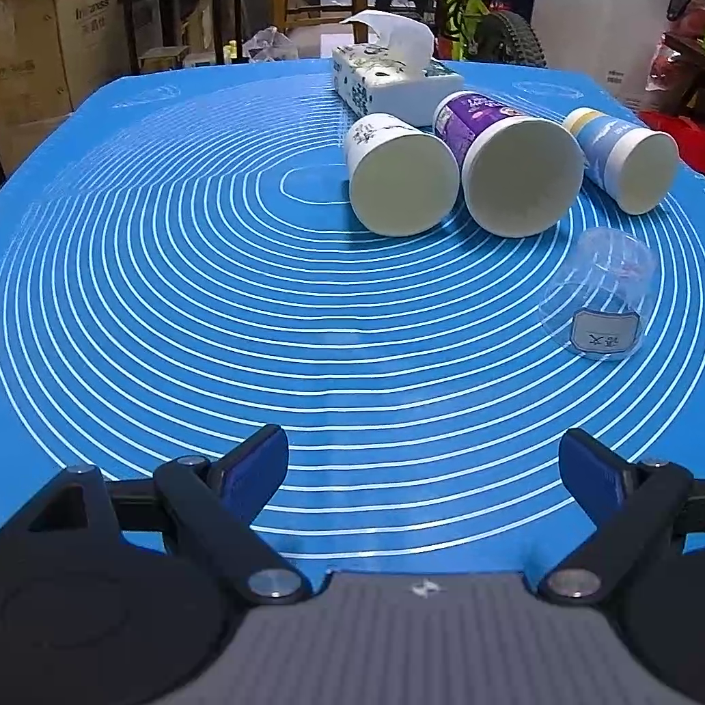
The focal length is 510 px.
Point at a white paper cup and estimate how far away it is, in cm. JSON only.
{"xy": [404, 175], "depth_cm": 29.2}
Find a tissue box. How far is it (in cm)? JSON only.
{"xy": [370, 80], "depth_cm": 40.0}
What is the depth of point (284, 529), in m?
0.176
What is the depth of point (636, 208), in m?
0.358
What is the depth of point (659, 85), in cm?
120.0
